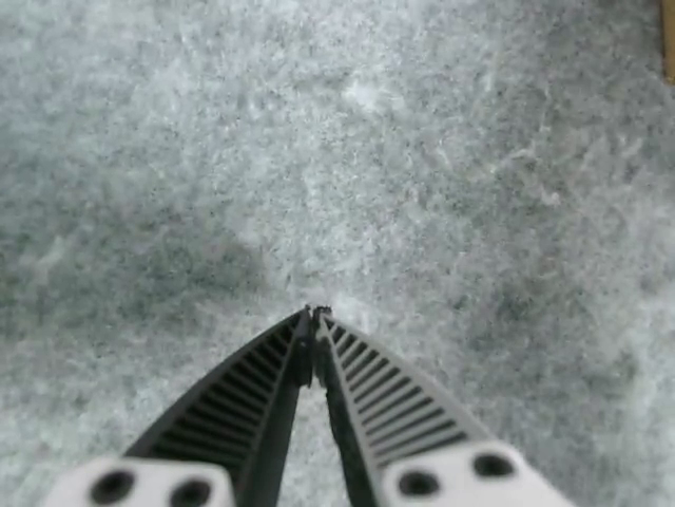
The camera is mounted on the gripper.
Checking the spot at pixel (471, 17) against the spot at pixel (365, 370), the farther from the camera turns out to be the spot at pixel (471, 17).
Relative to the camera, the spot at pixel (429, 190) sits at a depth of 0.163 metres.
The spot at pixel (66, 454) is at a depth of 0.137 metres.
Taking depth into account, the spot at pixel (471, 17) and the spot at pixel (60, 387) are 0.181 metres apart.
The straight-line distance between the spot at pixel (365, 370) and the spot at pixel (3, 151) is 0.125 metres.
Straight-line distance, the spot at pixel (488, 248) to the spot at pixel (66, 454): 0.145 metres.
